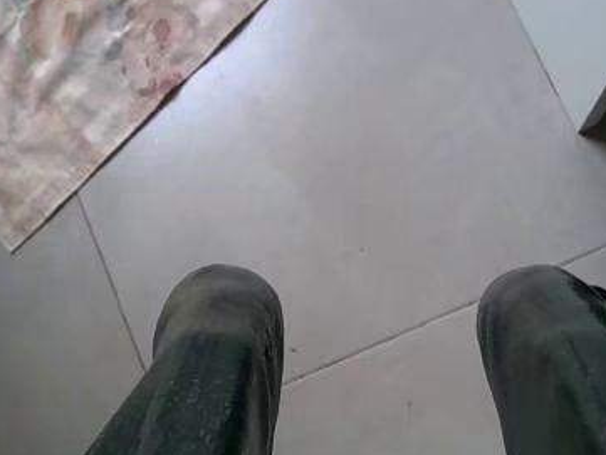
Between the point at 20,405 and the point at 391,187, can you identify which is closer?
the point at 391,187

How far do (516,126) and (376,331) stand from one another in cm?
23.4

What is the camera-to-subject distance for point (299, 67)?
69.2 centimetres

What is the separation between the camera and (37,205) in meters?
0.76

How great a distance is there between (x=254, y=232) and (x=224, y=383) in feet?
2.07

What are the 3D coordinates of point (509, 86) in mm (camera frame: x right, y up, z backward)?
(194, 132, -636)

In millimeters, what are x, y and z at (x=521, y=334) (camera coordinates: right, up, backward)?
(27, -13, -81)

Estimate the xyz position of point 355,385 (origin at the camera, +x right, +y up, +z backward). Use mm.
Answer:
(52, -155, -657)

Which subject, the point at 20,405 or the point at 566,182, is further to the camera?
the point at 20,405

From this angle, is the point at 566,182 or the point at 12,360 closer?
the point at 566,182

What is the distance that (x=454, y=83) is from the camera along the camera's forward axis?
650 millimetres

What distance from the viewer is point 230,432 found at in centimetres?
6.1

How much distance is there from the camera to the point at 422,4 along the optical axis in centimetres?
66.3

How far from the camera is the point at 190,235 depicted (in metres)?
0.71

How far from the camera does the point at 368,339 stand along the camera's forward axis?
657mm

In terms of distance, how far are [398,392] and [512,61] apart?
331 mm

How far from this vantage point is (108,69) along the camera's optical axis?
0.74 meters

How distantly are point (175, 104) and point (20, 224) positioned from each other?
0.731 feet

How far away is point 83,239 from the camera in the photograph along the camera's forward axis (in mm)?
748

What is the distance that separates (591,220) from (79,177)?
1.721 feet

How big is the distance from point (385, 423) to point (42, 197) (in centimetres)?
44.2
